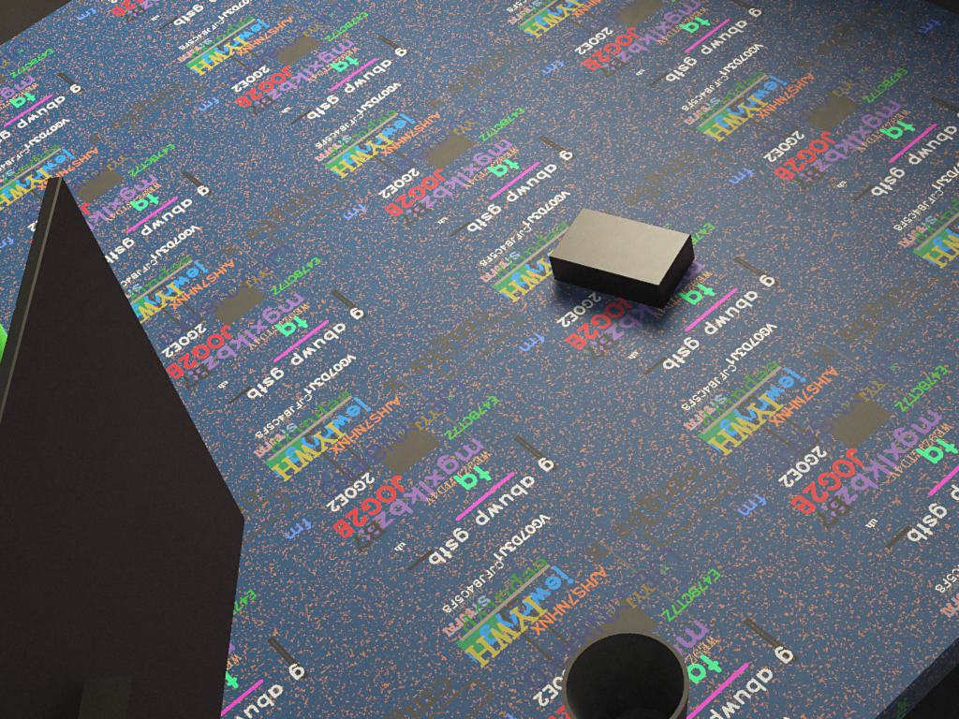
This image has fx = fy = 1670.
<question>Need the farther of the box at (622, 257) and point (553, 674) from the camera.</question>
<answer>The box at (622, 257)</answer>
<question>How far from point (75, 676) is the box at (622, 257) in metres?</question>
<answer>Approx. 0.61 m</answer>
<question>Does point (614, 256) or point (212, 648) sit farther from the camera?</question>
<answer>Point (614, 256)</answer>
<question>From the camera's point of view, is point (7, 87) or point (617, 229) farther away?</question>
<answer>Point (7, 87)</answer>
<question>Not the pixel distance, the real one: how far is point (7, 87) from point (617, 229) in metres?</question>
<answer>Approx. 0.69 m</answer>
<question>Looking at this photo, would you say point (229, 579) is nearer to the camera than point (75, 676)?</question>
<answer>No</answer>
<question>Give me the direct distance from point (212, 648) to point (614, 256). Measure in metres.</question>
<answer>Approx. 0.46 m</answer>
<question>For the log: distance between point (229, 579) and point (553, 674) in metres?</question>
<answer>Approx. 0.22 m</answer>
